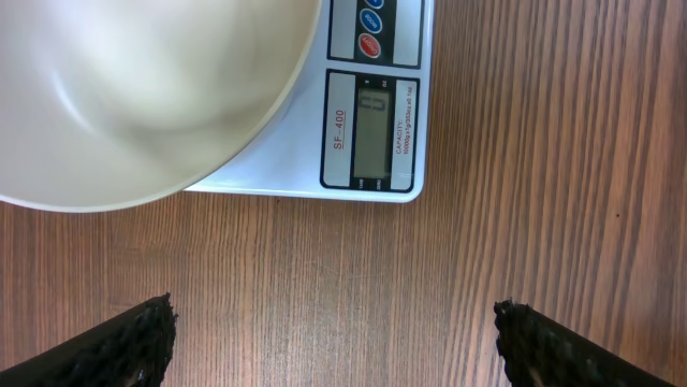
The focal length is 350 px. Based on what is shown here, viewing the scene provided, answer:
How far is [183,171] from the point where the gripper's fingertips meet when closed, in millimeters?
83

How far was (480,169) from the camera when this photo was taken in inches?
8.81

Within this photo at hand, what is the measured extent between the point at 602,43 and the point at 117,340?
0.29 m

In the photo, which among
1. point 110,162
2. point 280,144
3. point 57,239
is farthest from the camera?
point 57,239

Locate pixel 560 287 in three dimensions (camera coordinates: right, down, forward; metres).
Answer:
(0.143, 0.061, 0.228)

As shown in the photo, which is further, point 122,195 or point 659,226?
point 659,226

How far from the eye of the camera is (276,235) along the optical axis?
0.728 feet

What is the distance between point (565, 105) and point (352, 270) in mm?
174

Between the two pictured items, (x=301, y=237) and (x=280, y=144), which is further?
(x=301, y=237)

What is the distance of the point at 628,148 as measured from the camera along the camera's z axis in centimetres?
22.6

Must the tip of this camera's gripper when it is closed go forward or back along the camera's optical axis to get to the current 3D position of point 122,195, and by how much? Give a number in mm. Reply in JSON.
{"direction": "forward", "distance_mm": 26}

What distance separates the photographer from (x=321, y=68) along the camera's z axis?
0.20 metres

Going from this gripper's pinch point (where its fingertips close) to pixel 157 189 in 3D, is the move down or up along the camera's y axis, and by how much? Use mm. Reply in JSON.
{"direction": "up", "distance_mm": 35}

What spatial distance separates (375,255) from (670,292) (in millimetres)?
199

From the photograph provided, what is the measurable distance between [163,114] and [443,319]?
0.674 ft

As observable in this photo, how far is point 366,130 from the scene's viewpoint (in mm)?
202

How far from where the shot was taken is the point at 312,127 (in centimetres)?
19.9

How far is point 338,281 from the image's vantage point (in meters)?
0.22

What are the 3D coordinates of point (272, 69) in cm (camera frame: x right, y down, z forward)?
(-3.6, -6.3, 17.4)

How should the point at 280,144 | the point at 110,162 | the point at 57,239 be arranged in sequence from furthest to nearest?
the point at 57,239, the point at 280,144, the point at 110,162

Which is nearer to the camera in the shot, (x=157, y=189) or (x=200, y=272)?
(x=157, y=189)

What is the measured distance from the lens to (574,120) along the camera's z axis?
0.22 m

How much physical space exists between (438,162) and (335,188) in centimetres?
7.1

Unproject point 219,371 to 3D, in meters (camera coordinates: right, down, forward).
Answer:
(-0.081, 0.114, 0.224)

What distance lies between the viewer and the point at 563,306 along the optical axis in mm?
228

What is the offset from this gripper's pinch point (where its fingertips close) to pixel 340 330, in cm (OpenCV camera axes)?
(-0.1, 5.4, 13.0)

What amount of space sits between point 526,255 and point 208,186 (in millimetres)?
204
